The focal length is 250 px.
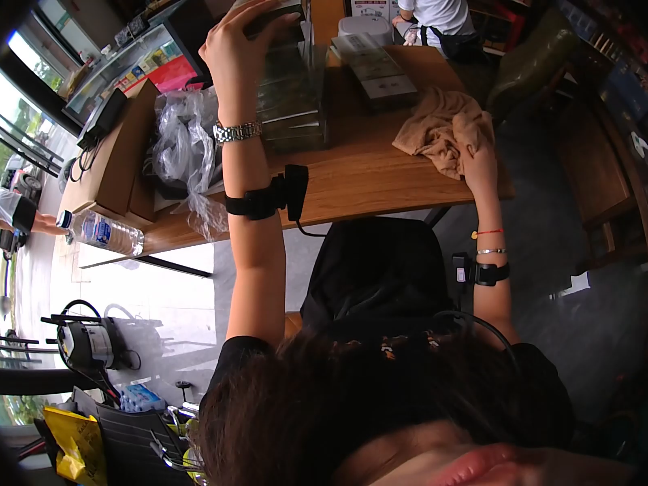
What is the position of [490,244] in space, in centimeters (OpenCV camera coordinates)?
(26.9, 0.2, 33.9)

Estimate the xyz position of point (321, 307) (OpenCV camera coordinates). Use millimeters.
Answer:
(-6, 149, 569)

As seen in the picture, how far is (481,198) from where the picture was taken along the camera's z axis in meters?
0.340

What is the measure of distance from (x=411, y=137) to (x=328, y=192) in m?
0.188

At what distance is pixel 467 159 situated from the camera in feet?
1.189

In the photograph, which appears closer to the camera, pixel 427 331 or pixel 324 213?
pixel 427 331

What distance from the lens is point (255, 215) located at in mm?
283

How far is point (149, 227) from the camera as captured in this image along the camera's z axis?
47.2 centimetres

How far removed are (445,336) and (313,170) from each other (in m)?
0.344

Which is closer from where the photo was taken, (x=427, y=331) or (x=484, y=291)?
(x=427, y=331)

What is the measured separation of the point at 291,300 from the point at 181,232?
755 mm

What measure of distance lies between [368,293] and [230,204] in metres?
0.334

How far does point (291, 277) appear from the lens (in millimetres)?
1162

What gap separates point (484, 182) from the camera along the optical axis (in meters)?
0.341

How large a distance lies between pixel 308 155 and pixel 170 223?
322mm

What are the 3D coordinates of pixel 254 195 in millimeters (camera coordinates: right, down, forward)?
(-79, -55, 272)

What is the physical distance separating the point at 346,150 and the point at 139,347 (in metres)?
1.712

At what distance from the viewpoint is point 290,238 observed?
4.075ft

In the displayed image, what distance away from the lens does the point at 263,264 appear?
29.1 cm

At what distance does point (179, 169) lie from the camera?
0.392 metres
